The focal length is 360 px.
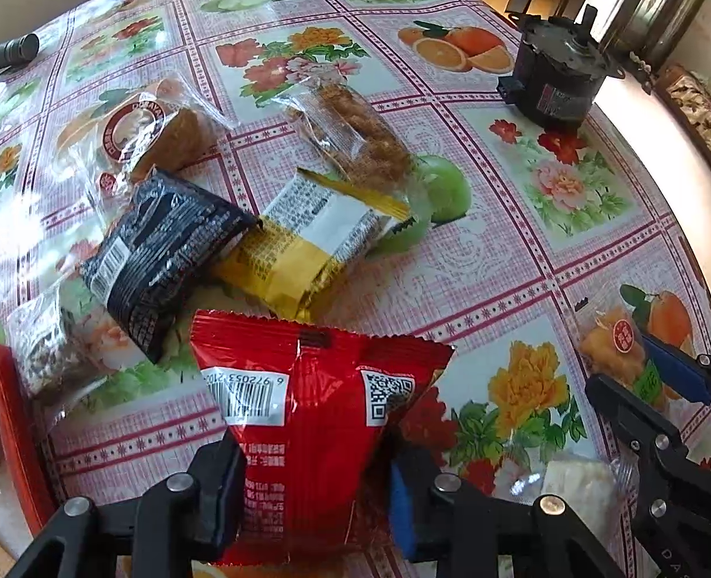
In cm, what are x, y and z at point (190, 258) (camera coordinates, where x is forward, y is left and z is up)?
(11.6, 5.7, 1.2)

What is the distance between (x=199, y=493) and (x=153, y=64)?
0.258 meters

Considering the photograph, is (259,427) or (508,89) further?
(508,89)

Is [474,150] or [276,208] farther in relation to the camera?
[474,150]

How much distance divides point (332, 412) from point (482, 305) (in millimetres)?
90

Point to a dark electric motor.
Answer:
(551,79)

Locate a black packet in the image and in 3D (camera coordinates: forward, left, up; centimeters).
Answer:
[166, 259], at (11.4, 6.6, 1.2)

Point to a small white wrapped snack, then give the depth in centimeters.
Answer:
(575, 487), 10.6 centimeters

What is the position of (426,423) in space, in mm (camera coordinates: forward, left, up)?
(126, -27, -49)

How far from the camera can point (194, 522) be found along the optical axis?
5.8cm

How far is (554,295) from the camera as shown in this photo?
0.152 meters

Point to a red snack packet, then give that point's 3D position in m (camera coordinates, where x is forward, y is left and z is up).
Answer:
(318, 382), at (0.083, 0.009, -0.022)

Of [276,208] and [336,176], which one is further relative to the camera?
[336,176]

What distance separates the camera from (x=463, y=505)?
0.220ft

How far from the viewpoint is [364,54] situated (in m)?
0.199

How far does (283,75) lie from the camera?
0.184 m

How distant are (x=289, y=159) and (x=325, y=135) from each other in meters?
0.023

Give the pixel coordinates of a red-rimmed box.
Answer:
(3, 387)

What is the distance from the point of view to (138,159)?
5.19 inches

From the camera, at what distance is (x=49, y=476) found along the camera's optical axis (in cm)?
9.4

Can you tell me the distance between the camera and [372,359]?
0.298 ft

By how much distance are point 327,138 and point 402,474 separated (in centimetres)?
13.2
